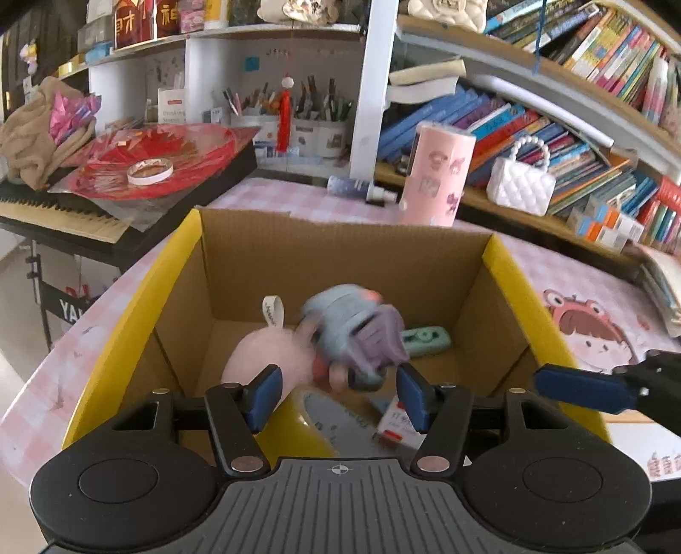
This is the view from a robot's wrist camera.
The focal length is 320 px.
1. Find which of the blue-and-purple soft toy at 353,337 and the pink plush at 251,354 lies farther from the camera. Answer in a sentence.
Between the pink plush at 251,354 and the blue-and-purple soft toy at 353,337, the one that lies farther from the camera is the pink plush.
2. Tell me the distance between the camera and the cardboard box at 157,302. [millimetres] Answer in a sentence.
The cardboard box at 157,302 has a depth from the camera of 157 mm.
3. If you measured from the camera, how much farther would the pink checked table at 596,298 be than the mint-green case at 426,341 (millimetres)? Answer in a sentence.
Relative to the mint-green case at 426,341, the pink checked table at 596,298 is further back by 128 mm.
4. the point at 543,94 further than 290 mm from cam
yes
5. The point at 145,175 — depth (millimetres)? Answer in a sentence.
The point at 145,175 is at a depth of 401 mm.
